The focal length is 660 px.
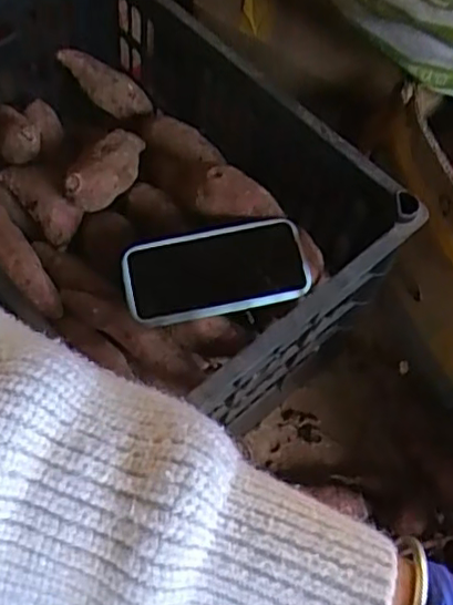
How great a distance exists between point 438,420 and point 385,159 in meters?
0.318

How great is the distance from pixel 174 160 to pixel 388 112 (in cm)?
25.7

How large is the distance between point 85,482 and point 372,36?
0.631 m

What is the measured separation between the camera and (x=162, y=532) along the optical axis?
0.673 ft

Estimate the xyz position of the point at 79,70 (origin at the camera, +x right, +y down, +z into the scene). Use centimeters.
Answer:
(-17.9, -28.2, 78.5)

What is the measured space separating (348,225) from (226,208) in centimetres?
18.2

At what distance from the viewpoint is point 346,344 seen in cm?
87.0

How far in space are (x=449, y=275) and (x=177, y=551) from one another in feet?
2.089

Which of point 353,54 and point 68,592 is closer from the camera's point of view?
point 68,592

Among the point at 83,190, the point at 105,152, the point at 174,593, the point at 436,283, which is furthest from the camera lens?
the point at 436,283

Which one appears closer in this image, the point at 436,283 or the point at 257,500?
the point at 257,500

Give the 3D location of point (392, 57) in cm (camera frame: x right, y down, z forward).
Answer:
(17.9, -26.5, 71.1)

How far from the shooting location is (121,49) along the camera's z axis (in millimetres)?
836

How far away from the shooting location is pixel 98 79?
79.7 cm

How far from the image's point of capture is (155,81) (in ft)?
2.579

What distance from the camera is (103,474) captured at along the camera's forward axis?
217 millimetres

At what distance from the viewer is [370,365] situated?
0.840 m

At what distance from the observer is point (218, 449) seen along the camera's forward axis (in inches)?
9.04

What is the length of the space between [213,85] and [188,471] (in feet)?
1.898

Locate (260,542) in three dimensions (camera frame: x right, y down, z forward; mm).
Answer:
(11, 78, 215)

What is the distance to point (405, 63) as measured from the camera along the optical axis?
0.698 meters

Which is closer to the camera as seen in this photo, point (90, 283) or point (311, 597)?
point (311, 597)

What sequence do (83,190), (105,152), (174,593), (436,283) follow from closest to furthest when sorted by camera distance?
(174,593) → (83,190) → (105,152) → (436,283)
